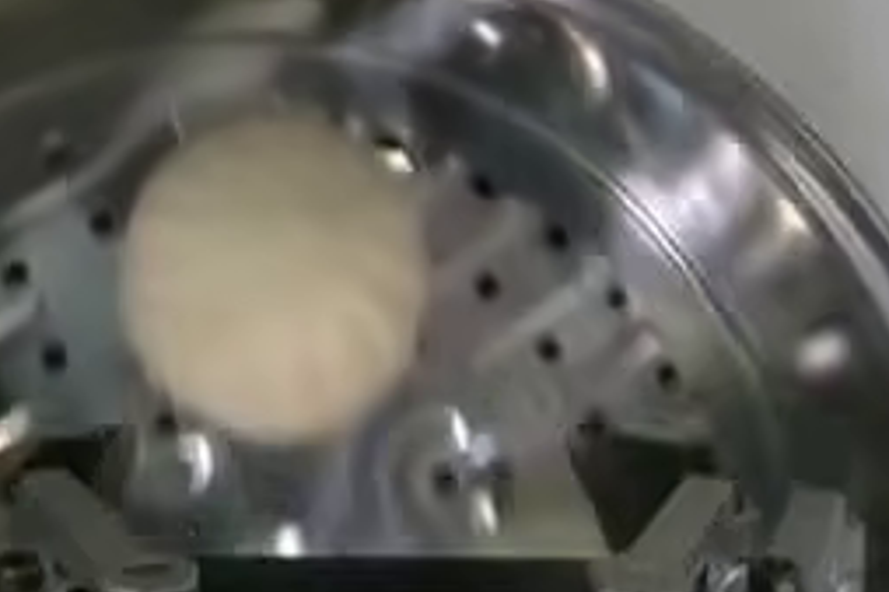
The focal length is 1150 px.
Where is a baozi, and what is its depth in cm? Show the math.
Location: (267, 271)
Endpoints: (154, 170), (390, 385)
Size in pixels = √((390 - 154)² + (385 - 170)²) = 319 px
True size ≈ 7.4 cm
Depth = focal length × true size / size in pixels = 1150 × 7.4 / 319 = 26.7 cm
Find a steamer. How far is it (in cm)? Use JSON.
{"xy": [855, 369], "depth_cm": 25.0}
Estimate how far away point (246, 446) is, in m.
0.285
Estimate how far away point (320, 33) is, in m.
0.290
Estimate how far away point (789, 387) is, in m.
0.275
